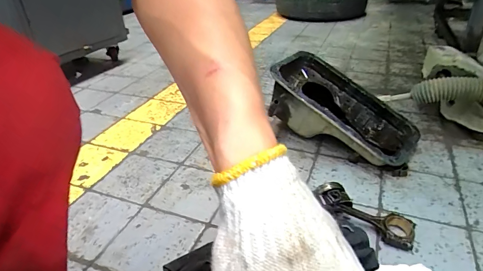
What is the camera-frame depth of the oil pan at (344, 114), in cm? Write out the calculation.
Edges: (270, 69), (409, 162)
True span parallel to the image plane ~ 43.8 cm
Span in the image = sqrt((409 - 270)**2 + (162 - 69)**2) = 167 px
Focal length ~ 320 px
Distance = focal length * true span / span in the image = 320 * 43.8 / 167 = 83.9 cm
